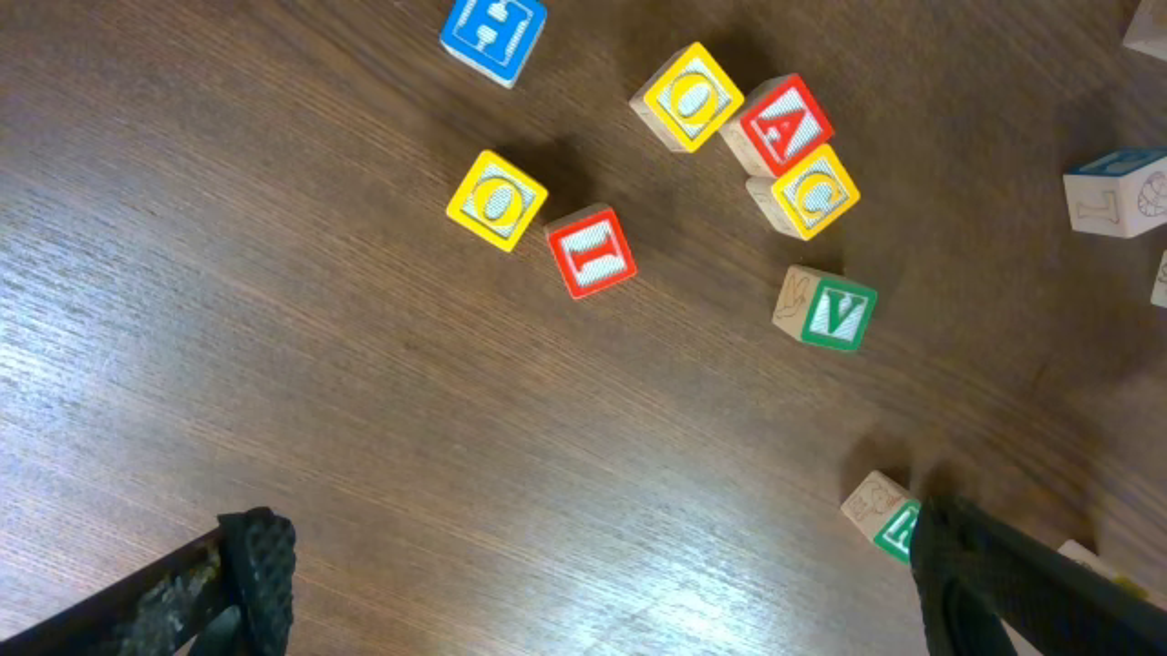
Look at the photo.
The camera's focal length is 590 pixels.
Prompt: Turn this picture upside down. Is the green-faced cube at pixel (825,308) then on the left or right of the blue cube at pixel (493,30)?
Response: left

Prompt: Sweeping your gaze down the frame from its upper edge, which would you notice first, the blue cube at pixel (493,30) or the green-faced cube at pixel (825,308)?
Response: the blue cube

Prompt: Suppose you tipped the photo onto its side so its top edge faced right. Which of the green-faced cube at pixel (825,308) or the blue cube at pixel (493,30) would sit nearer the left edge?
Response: the green-faced cube

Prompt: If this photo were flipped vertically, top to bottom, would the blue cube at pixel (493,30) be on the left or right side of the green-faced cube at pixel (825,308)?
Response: left

